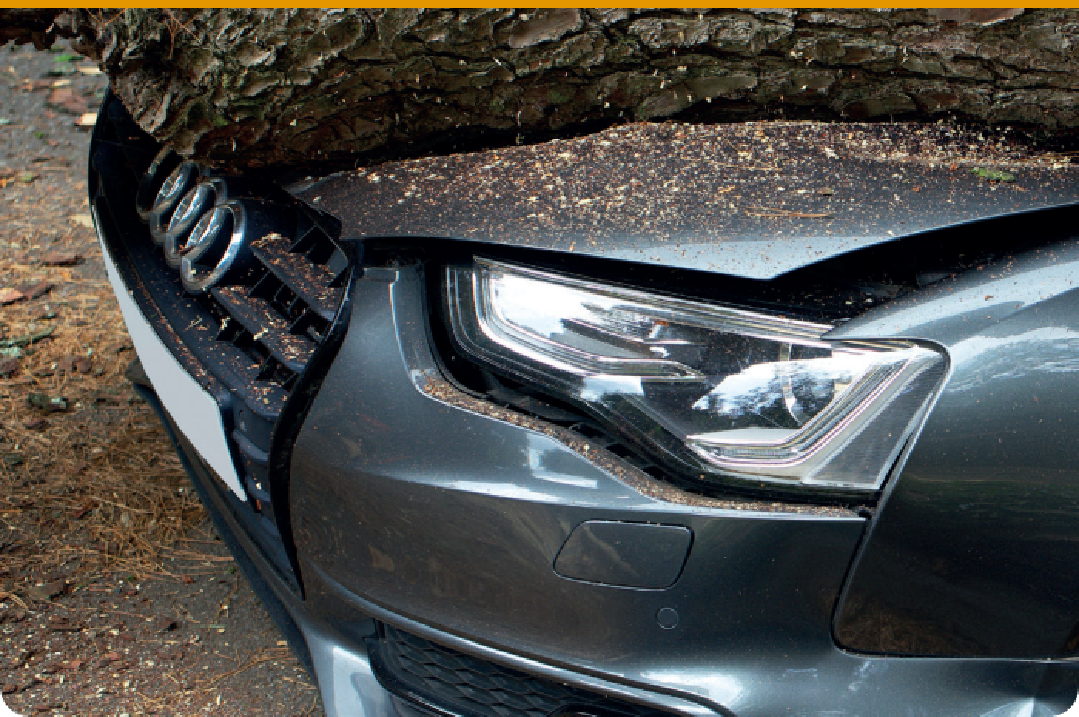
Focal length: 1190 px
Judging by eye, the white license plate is 5.1 feet from the camera.
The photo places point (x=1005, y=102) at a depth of 4.4 feet.
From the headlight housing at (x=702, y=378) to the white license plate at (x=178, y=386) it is 2.4 feet.
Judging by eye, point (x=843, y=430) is 3.8 feet from the camera.
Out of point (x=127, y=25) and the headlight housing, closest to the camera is the headlight housing.
